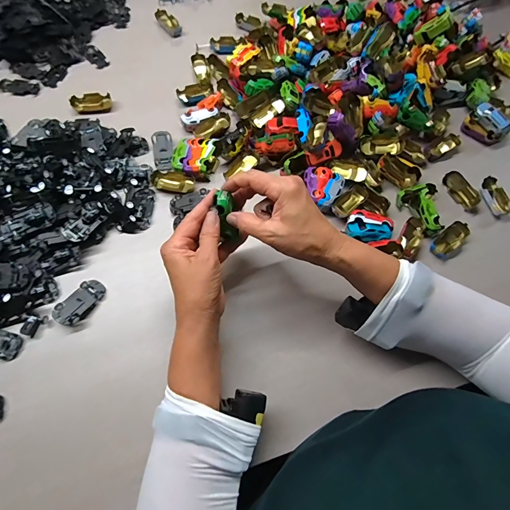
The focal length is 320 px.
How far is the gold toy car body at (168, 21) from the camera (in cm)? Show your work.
Edge pixels: (156, 10), (181, 35)
Actual size ≈ 6.9 cm
Size in pixels = √((181 - 156)² + (35 - 10)²) = 35 px
Depth = focal length · actual size / size in pixels = 320 · 6.9 / 35 = 63.1 cm
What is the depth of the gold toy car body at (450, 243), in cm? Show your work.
Edge pixels: (435, 256), (467, 224)
Actual size ≈ 6.6 cm
Size in pixels = √((467 - 435)² + (256 - 224)²) = 45 px
Depth = focal length · actual size / size in pixels = 320 · 6.6 / 45 = 46.9 cm
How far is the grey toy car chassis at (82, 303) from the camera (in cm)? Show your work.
Edge pixels: (57, 322), (102, 284)
Actual size ≈ 7.5 cm
Size in pixels = √((102 - 57)² + (322 - 284)²) = 59 px
Depth = focal length · actual size / size in pixels = 320 · 7.5 / 59 = 40.7 cm
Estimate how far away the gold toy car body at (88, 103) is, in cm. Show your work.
Edge pixels: (70, 105), (112, 101)
Actual size ≈ 7.1 cm
Size in pixels = √((112 - 70)² + (105 - 101)²) = 42 px
Depth = focal length · actual size / size in pixels = 320 · 7.1 / 42 = 54.1 cm
